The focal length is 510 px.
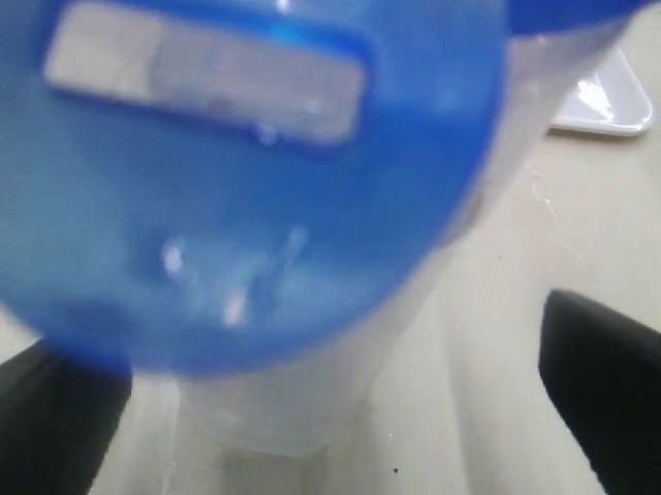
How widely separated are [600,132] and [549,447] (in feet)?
0.626

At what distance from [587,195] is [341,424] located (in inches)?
6.96

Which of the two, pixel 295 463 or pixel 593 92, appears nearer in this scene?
pixel 295 463

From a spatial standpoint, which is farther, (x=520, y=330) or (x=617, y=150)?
(x=617, y=150)

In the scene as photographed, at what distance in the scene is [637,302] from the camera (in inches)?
8.93

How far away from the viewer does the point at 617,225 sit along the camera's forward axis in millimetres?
255

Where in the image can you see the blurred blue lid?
(238,175)

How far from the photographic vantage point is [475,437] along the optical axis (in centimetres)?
18.3

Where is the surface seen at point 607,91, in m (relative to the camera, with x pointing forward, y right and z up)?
(0.318, 0.173, 0.083)

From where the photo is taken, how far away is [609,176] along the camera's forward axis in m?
0.276

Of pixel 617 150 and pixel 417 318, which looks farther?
pixel 617 150

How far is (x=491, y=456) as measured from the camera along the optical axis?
7.06 inches

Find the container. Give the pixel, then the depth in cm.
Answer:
(301, 402), 18.3 cm

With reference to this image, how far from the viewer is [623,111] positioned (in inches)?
12.06

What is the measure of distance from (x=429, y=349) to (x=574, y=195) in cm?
12.5

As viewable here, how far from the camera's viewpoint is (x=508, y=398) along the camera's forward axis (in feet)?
0.632

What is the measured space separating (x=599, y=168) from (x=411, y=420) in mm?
182

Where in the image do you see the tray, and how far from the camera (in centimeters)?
[604,102], 31.1 centimeters

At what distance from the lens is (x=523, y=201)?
10.13 inches

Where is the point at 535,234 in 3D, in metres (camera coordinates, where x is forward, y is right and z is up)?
(0.245, 0.099, -0.005)
